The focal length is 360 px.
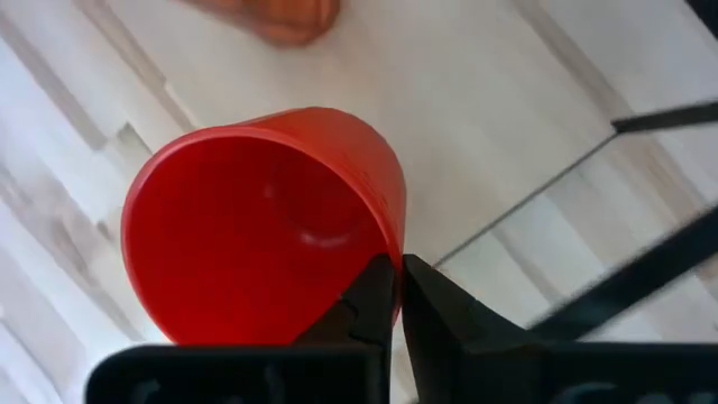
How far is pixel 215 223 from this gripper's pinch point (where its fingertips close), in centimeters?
7.8

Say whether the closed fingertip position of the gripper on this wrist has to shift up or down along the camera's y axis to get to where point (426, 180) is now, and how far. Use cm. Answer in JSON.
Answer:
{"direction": "up", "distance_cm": 3.8}

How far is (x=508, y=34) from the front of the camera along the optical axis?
251mm

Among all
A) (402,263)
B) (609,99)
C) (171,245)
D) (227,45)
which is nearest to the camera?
(402,263)

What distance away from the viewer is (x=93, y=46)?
30.1 centimetres

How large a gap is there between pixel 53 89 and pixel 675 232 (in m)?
0.505

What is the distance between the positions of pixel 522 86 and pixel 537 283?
0.143 meters

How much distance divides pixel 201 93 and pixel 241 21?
0.065 metres

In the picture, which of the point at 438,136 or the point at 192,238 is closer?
the point at 192,238

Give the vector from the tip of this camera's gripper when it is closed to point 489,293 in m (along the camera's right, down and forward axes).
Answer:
(0.086, 0.048, 0.165)

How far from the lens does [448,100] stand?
0.854 ft

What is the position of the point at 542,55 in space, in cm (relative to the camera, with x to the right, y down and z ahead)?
(12.5, -10.4, 25.0)

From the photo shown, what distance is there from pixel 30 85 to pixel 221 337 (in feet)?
1.120

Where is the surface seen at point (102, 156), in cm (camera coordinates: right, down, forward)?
(-22.5, -4.2, 31.1)

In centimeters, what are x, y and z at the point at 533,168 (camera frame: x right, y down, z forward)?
(12.3, -2.6, 25.9)

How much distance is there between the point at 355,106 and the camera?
0.272 meters

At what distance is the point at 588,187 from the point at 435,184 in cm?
10.7

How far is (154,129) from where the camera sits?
0.987 ft

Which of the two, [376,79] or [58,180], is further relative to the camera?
[58,180]

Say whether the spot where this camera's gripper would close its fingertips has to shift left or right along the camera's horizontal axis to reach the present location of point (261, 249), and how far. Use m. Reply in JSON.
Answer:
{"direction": "left", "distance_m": 0.054}

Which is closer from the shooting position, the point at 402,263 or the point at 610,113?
the point at 402,263

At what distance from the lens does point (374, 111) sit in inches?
10.66

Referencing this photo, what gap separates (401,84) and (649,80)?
0.167 meters

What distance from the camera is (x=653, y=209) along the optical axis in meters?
0.251

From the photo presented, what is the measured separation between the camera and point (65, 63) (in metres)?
0.307

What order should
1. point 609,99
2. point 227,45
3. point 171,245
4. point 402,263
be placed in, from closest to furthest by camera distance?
point 402,263 < point 171,245 < point 609,99 < point 227,45

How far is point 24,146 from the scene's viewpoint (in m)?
0.322
